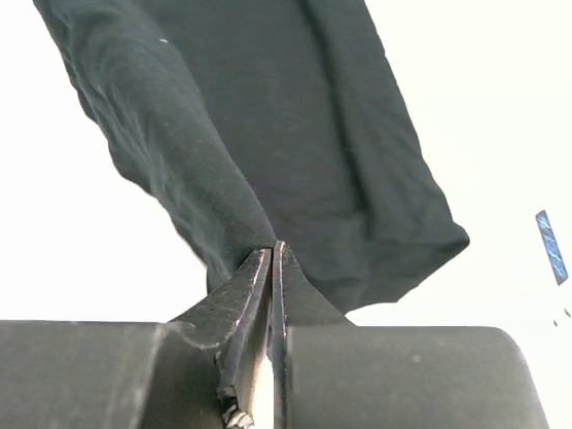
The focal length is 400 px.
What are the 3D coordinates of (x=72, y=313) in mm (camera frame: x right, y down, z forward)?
(-153, 71, 290)

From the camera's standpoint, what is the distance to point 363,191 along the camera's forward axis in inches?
15.25

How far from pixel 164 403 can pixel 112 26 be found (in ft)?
0.72

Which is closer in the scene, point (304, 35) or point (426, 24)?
point (304, 35)

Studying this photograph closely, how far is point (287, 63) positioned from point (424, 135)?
17.7cm

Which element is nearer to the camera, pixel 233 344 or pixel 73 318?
pixel 233 344

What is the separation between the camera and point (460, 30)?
19.38 inches

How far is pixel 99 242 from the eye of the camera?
0.989 ft

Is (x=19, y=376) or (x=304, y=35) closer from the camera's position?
(x=19, y=376)

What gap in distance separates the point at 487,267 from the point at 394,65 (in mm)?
257

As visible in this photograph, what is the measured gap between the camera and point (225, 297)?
93mm

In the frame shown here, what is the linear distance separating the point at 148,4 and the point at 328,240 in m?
0.26

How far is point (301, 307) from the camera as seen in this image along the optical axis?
0.288 feet

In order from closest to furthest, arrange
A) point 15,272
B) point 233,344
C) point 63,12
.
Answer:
point 233,344 → point 63,12 → point 15,272

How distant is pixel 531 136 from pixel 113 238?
52.1 cm

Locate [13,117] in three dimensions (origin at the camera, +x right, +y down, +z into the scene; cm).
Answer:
(-19.5, -6.9, 28.6)

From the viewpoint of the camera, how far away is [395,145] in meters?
0.40

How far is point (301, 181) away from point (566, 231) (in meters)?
0.40

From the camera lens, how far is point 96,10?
208 millimetres

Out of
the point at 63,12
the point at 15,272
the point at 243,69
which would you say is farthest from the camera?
the point at 243,69

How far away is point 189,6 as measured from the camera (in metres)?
0.35

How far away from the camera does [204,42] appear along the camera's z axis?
35.1 centimetres

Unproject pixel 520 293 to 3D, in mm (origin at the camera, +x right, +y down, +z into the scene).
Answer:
(287, 97, 488)
